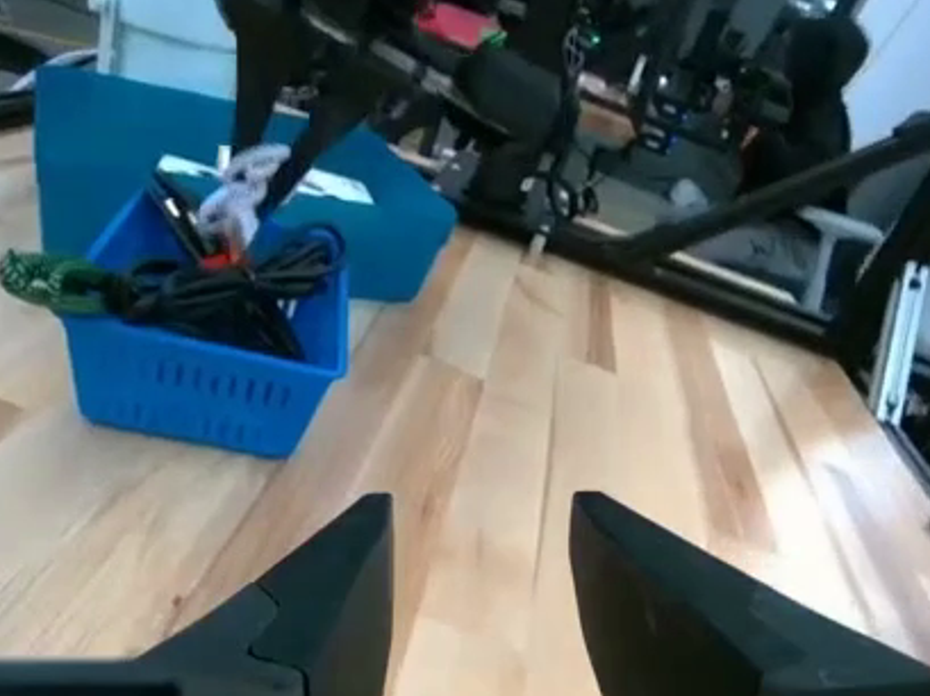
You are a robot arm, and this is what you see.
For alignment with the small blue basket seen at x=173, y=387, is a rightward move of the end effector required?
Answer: no
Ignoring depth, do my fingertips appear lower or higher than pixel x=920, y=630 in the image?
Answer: higher
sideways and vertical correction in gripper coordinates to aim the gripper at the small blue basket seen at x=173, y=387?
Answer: 0.111 m to the left, 0.041 m down
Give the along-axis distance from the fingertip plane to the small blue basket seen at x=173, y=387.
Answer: 0.182 m
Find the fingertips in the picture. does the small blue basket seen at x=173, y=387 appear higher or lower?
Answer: higher
